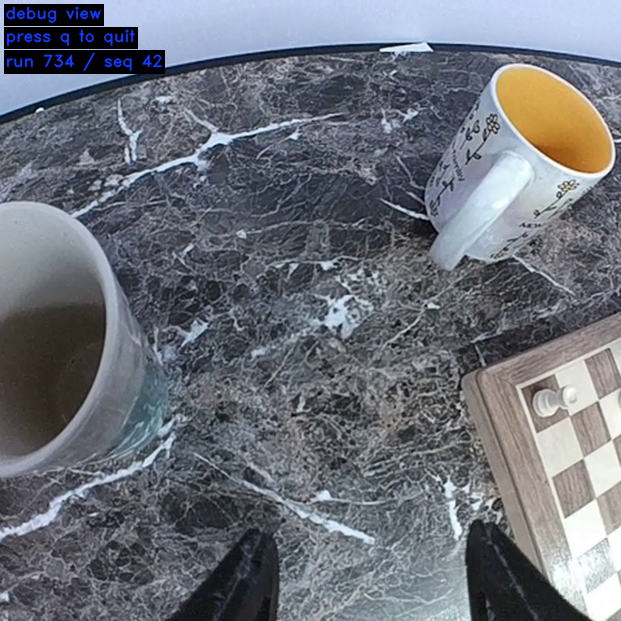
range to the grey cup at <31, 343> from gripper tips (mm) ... 198
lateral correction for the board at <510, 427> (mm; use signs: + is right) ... 87
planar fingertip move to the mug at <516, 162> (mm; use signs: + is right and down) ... (77, -72)
